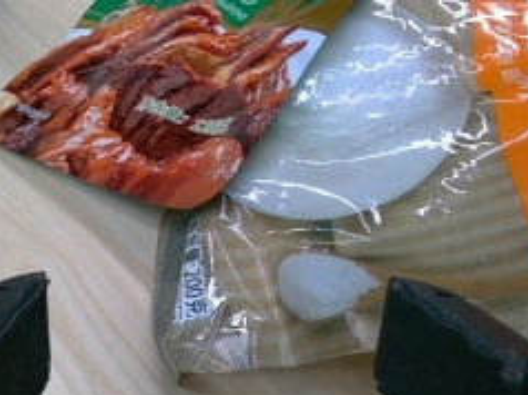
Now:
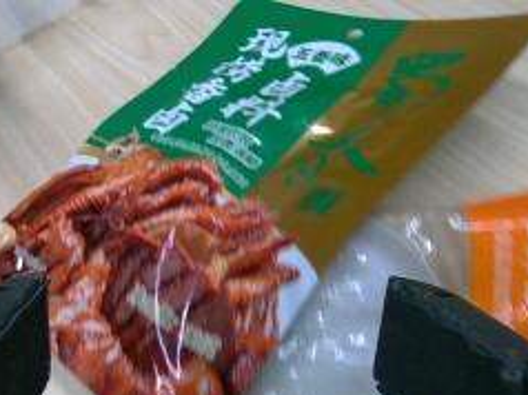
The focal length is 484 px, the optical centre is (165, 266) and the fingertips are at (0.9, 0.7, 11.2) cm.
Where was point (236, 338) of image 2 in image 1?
[248, 106]
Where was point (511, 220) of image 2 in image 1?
out of view
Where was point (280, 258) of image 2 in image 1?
[285, 42]
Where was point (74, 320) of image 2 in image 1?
[83, 143]
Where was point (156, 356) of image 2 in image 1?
[169, 143]
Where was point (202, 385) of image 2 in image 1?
[218, 149]
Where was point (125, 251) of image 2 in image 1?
[130, 78]
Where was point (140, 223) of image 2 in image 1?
[143, 56]
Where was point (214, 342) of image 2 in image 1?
[225, 121]
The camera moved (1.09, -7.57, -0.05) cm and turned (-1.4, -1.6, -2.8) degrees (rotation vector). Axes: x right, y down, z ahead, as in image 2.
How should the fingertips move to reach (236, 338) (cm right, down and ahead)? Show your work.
Match in image 1: (248, 106)
Lens distortion: small
Without the rotation = (248, 106) rotated by (1.4, 1.6, 2.8) degrees = (271, 97)
Shift in y = 97 - 338 = -241 px
Pixels from centre = 97 - 266 = -169 px
Depth = (focal length · move down - pixels from centre · move ahead) / shift = (484 · (-7.57) - (-169) · (-0.05)) / (-241) = (-3663.88 - 8.45) / (-241) = -3672.33 / (-241) = 15.2 cm
Right of the camera = (x - centre x) · depth / focal length = (236 - 165) · 15.2 / 484 = 2.2 cm
Down from the camera = (y - centre y) · depth / focal length = (338 - 266) · 15.2 / 484 = 2.3 cm
Offset = (right, down, depth) - fingertips = (2.2, 2.3, 15.2) - (0.9, 0.7, 11.2) = (1.3, 1.6, 4.0) cm
Between the fingers? no
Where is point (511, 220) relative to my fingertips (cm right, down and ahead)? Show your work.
Match in image 1: out of view, so can't triangulate
Estimated depth ≈ 14.5 cm
Right of the camera = (x - centre x) · depth / focal length = (511 - 165) · 14.5 / 484 = 10.4 cm
Down from the camera = (y - centre y) · depth / focal length = (220 - 266) · 14.5 / 484 = -1.4 cm
Offset = (right, down, depth) - fingertips = (10.4, -1.4, 14.5) - (0.9, 0.7, 11.2) = (9.5, -2.1, 3.3) cm
Between the fingers? no
